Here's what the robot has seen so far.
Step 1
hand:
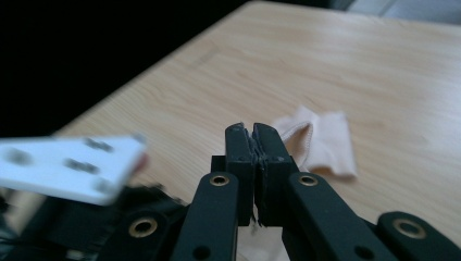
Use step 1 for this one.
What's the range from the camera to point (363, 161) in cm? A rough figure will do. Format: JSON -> {"estimate_cm": 24}
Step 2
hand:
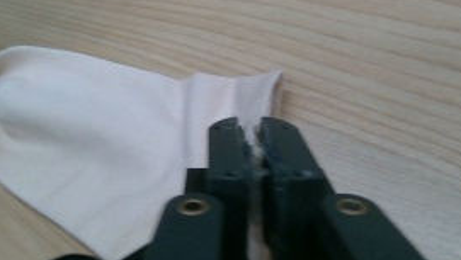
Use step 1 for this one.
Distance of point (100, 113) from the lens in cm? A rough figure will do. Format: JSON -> {"estimate_cm": 38}
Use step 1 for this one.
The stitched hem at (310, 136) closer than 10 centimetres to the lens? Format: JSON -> {"estimate": false}
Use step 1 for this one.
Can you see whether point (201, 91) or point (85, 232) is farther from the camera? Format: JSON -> {"estimate": "point (201, 91)"}
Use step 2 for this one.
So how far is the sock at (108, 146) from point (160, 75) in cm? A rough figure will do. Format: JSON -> {"estimate_cm": 4}
